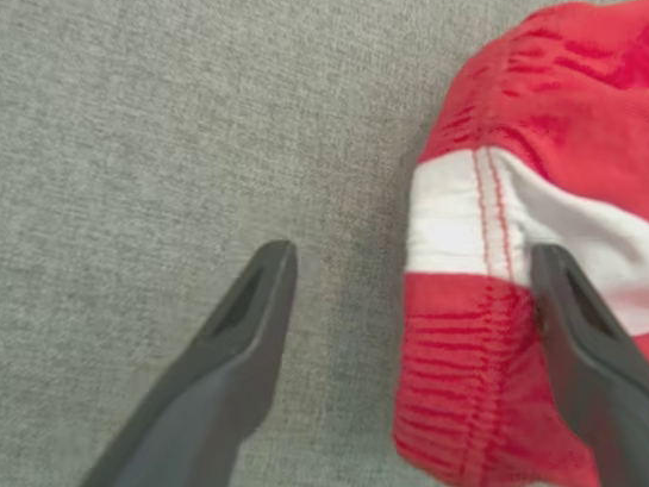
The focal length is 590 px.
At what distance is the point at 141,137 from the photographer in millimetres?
132

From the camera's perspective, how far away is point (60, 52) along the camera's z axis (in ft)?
0.426

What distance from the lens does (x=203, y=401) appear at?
0.075 m

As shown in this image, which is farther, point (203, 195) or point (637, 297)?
point (203, 195)

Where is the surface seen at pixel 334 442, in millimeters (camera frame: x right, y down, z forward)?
(3, 46, 137)

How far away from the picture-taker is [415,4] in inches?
6.31

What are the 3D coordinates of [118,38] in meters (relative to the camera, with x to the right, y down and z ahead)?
(-0.045, -0.046, 0.134)

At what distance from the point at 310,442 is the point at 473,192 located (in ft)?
0.234

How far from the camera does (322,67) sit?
148 mm

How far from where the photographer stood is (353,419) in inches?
5.45

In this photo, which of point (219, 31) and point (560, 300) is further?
point (219, 31)

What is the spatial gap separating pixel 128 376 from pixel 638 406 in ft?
0.322

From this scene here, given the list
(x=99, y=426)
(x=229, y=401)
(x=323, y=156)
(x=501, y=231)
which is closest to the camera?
(x=229, y=401)

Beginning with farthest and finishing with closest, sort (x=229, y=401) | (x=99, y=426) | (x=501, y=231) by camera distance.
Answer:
(x=99, y=426) → (x=501, y=231) → (x=229, y=401)

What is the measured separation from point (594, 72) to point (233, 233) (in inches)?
3.41

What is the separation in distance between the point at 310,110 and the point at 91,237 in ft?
0.190

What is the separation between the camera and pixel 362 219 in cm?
14.4

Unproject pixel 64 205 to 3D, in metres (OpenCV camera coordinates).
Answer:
(-0.053, -0.008, 0.126)

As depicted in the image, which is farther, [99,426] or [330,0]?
[330,0]

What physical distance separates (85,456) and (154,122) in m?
0.071

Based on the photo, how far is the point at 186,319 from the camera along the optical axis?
0.130 metres

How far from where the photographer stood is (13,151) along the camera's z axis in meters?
0.125

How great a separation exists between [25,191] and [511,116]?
0.097 m
